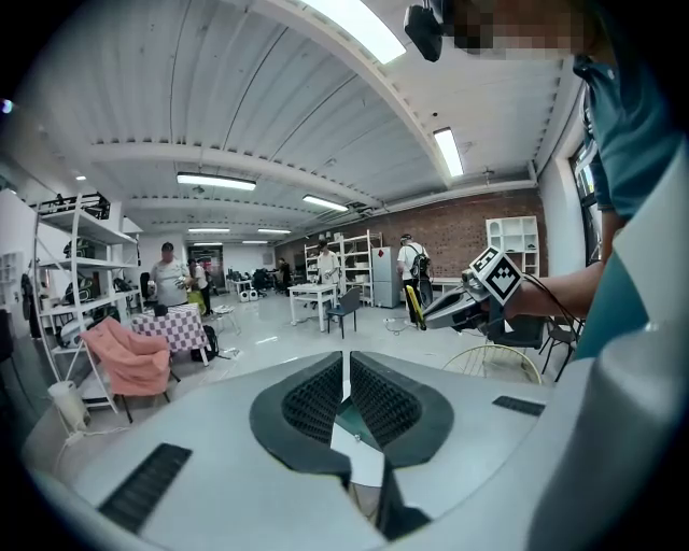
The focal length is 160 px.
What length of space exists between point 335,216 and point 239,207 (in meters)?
3.226

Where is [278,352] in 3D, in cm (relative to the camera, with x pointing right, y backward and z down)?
(-112.1, -239.4, 129.7)

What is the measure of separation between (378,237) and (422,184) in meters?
2.084

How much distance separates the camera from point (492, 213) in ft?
10.138

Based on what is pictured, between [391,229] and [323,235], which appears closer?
[391,229]

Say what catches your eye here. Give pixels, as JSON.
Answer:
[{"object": "knife", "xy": [412, 292]}]

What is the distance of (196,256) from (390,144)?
831.2 centimetres

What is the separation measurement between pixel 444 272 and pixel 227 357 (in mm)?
5275

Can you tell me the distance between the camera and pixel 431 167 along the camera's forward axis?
294.8 centimetres

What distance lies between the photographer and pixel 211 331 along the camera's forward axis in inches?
84.71

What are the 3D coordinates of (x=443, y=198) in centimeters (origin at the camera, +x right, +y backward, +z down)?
(258.5, -371.6, -202.6)

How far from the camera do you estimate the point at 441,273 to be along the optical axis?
4.177 metres

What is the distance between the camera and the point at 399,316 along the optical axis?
381.2 cm

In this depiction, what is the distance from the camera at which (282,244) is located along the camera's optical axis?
23.456ft

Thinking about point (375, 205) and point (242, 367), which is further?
point (375, 205)

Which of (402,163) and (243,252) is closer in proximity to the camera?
(402,163)

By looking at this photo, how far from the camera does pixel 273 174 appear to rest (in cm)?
264.0

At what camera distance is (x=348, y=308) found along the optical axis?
111.99 inches
